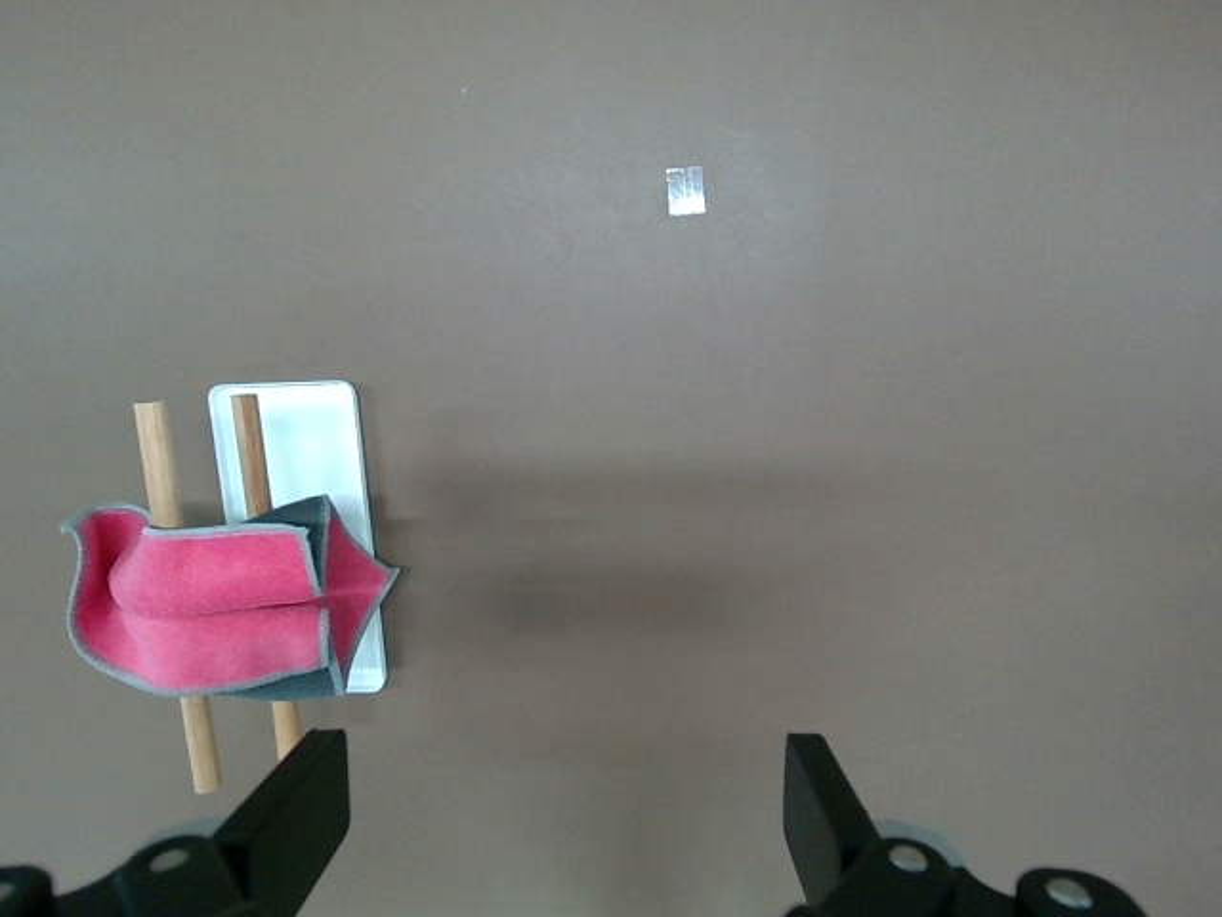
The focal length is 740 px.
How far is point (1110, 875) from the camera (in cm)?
59.0
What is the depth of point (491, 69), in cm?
48.8
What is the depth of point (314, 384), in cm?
52.9
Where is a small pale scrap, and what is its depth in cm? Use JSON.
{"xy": [684, 182], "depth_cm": 49.8}
